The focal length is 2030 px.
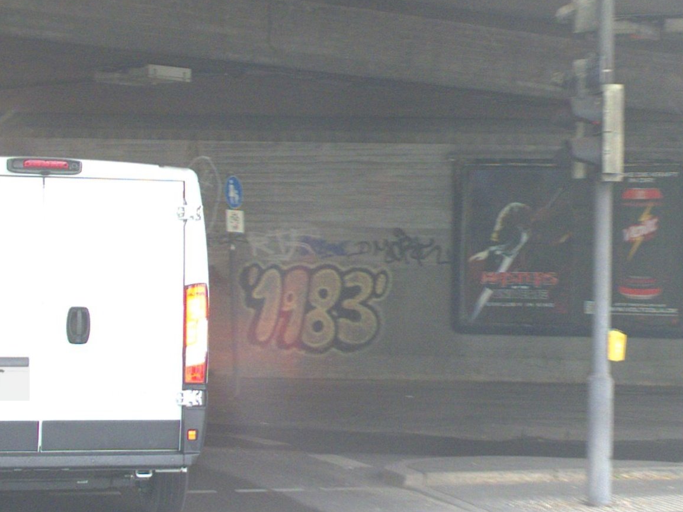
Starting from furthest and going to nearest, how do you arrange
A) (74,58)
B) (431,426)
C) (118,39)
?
(74,58) → (118,39) → (431,426)

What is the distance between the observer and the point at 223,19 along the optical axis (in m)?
24.8

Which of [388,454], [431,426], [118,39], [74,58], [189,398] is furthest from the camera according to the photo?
[74,58]

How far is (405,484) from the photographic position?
590 inches

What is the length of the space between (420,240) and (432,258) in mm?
364

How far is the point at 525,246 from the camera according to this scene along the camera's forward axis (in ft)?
105

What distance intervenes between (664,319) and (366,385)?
16.5ft

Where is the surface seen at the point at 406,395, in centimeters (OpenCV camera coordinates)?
(84, 180, 2630)

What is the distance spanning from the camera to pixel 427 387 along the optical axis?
29225 millimetres

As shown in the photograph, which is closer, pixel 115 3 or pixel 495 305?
pixel 115 3

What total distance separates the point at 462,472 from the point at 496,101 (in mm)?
14864

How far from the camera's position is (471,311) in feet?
106

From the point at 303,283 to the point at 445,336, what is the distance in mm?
2525

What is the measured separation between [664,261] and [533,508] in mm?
18593

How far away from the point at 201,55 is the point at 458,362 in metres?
9.41

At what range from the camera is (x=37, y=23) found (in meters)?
23.3

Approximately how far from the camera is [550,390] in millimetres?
28367

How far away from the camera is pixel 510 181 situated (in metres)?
32.3

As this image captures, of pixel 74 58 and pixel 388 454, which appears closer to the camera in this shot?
pixel 388 454

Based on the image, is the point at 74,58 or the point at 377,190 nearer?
the point at 74,58

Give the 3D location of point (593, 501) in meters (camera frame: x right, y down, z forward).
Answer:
(1.72, 1.66, 13.76)

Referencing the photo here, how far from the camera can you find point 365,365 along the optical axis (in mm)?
32875

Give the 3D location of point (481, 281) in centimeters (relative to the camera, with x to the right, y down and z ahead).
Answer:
(224, 40, 3228)
